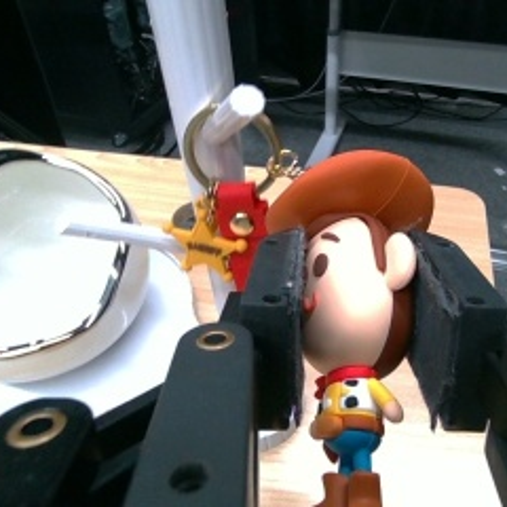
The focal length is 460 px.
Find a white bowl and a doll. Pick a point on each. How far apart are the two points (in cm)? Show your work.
White bowl: at (9, 298), depth: about 29.6 cm
Doll: at (358, 199), depth: about 10.2 cm
Gap in the image plane: about 21.2 cm
Depth gap = 29.6 - 10.2 = 19.4 cm
Total distance = sqrt(gap in the image plane^2 + depth gap^2) = sqrt(21.2^2 + 19.4^2) = 28.7 cm
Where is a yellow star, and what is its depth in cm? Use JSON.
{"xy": [210, 248], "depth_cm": 16.0}
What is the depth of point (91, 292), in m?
0.306
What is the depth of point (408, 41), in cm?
144.1
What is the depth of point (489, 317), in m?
0.075
